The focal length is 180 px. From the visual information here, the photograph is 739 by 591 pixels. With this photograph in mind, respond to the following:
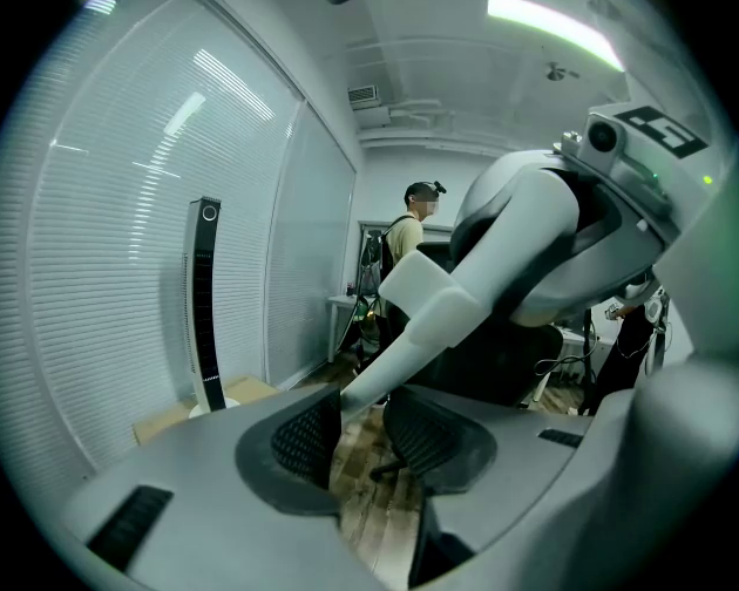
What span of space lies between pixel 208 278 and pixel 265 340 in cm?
76.7

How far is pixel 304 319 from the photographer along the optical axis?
61.13 inches

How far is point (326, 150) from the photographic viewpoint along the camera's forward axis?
55.11 inches

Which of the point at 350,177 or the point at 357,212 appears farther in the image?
the point at 357,212

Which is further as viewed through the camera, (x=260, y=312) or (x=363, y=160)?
(x=363, y=160)

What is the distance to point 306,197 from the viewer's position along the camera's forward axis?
1.308m

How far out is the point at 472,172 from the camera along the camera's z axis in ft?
6.359

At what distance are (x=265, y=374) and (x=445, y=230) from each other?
252.9 cm

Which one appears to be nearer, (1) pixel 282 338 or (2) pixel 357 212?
(1) pixel 282 338

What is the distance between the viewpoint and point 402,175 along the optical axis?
2.195 m

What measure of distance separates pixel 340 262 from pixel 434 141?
1967mm

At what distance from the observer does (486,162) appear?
1856 mm

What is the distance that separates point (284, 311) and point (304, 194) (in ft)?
3.125

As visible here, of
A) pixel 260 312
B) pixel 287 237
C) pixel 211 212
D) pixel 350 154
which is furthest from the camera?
pixel 350 154

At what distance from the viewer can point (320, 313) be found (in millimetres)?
1829

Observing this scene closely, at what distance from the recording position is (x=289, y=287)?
1.305 meters

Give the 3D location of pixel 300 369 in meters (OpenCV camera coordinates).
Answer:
(-0.666, 0.725, 1.583)

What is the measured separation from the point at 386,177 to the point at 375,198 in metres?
0.356

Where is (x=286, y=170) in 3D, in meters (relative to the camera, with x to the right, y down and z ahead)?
(-0.579, -0.882, 1.032)

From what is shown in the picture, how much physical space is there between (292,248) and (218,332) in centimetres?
78.4

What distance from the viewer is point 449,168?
2.014 meters

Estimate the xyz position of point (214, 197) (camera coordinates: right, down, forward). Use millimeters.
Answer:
(-750, -478, 628)

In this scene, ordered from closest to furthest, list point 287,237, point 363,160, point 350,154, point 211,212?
point 211,212 < point 287,237 < point 350,154 < point 363,160
